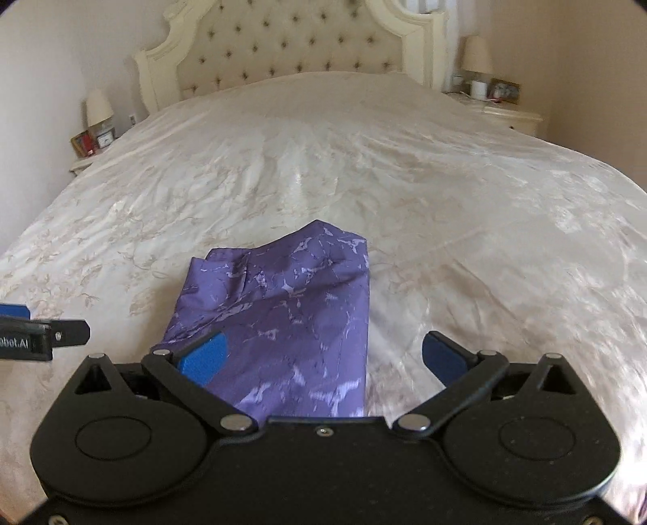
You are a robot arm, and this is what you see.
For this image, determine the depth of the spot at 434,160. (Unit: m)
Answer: around 0.657 m
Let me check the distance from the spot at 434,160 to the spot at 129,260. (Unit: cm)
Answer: around 71.7 cm
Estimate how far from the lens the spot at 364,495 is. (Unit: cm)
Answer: around 4.0 cm
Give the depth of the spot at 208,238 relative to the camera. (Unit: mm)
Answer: around 530 mm
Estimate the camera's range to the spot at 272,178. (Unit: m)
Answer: around 0.669 m
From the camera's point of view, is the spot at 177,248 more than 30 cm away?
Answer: yes
